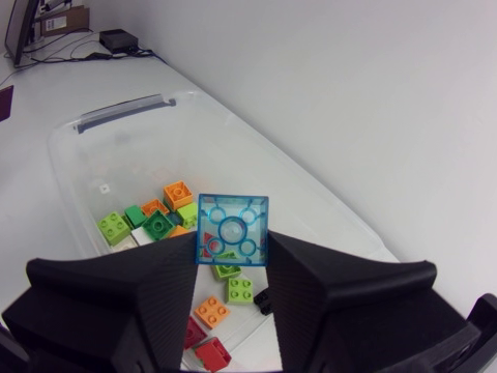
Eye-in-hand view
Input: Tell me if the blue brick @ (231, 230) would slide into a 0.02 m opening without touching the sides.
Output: No.
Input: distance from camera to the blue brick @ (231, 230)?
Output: About 9.9 cm.
